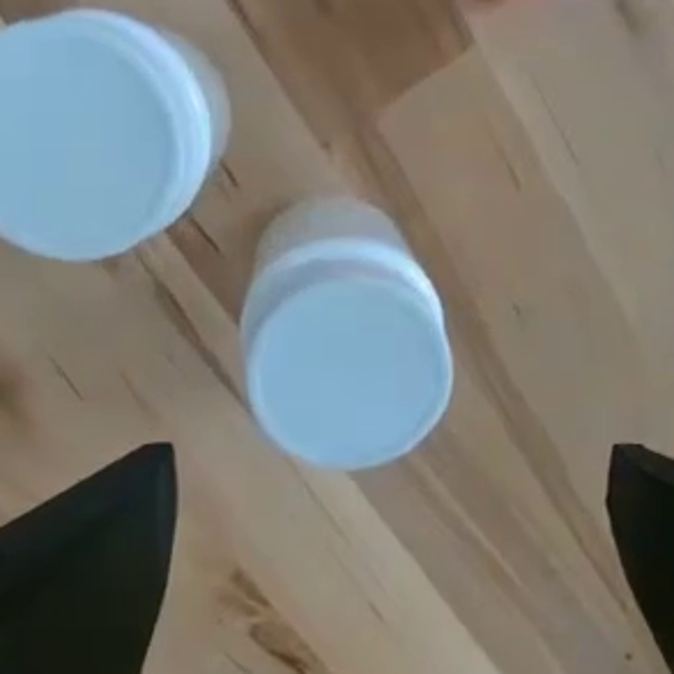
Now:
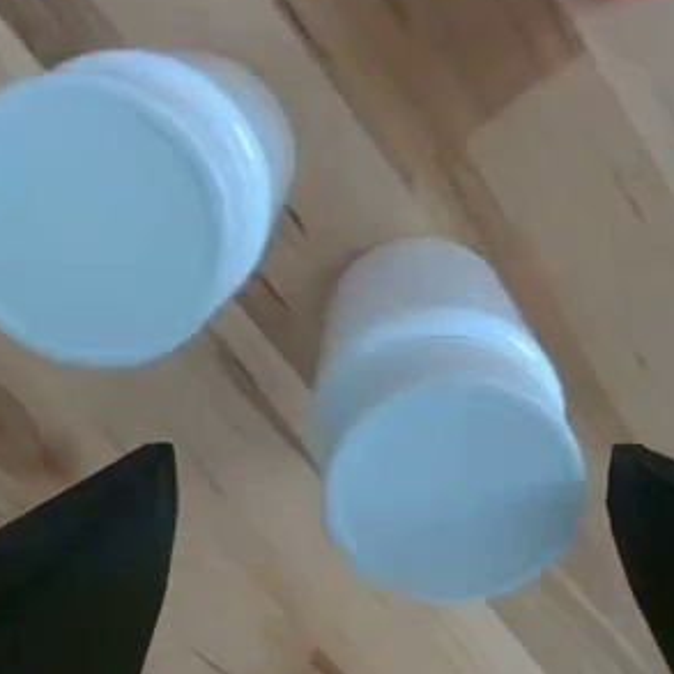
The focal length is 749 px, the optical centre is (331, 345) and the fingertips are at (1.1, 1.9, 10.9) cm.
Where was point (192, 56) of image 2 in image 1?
[146, 26]
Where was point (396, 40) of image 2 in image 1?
[320, 26]
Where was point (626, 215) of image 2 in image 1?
[508, 185]
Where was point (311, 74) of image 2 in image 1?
[246, 50]
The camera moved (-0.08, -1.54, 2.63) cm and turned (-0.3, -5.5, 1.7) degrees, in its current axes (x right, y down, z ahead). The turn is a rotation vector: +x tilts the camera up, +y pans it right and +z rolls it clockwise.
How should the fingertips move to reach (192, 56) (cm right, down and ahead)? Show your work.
Same point in image 1: (146, 26)
Lens distortion: small
Corrected for the turn = (146, 26) rotated by (0.3, 5.5, -1.7) degrees = (211, 32)
Disparity in y = 32 − 56 = -24 px
Pixels from centre = 32 − 345 = -313 px
Depth = (focal length × move down − pixels from centre × move ahead) / disparity = (749 × (-1.54) − (-313) × 2.63) / (-24) = (-1153.46 − (-823.19)) / (-24) = -330.27 / (-24) = 13.8 cm
Right of the camera = (x − centre x) × depth / focal length = (192 − 331) × 13.8 / 749 = -2.6 cm
Down from the camera = (y − centre y) × depth / focal length = (56 − 345) × 13.8 / 749 = -5.3 cm
Offset = (right, down, depth) − fingertips = (-2.6, -5.3, 13.8) − (1.1, 1.9, 10.9) = (-3.7, -7.2, 2.9) cm
Would closing now pinch that exact spot? no
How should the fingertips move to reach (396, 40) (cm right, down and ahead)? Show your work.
Same point in image 1: (320, 26)
Lens distortion: small
Corrected for the turn = (320, 26) rotated by (0.3, 5.5, -1.7) degrees = (382, 20)
Disparity in y = 20 − 40 = -20 px
Pixels from centre = 20 − 345 = -325 px
Depth = (focal length × move down − pixels from centre × move ahead) / disparity = (749 × (-1.54) − (-325) × 2.63) / (-20) = (-1153.46 − (-854.75)) / (-20) = -298.71 / (-20) = 14.9 cm
Right of the camera = (x − centre x) × depth / focal length = (396 − 331) × 14.9 / 749 = 1.3 cm
Down from the camera = (y − centre y) × depth / focal length = (40 − 345) × 14.9 / 749 = -6.1 cm
Offset = (right, down, depth) − fingertips = (1.3, -6.1, 14.9) − (1.1, 1.9, 10.9) = (0.2, -8.0, 4.0) cm
Would closing now pinch that exact spot? no
